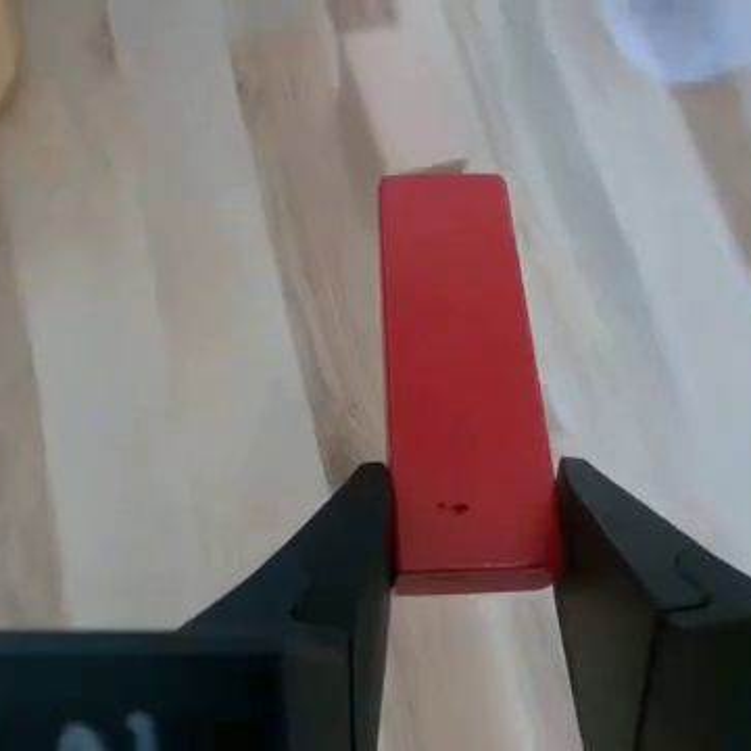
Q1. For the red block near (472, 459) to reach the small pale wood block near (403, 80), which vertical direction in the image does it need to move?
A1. up

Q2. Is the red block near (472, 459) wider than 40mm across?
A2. no

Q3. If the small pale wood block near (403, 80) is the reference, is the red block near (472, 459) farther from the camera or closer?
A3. closer

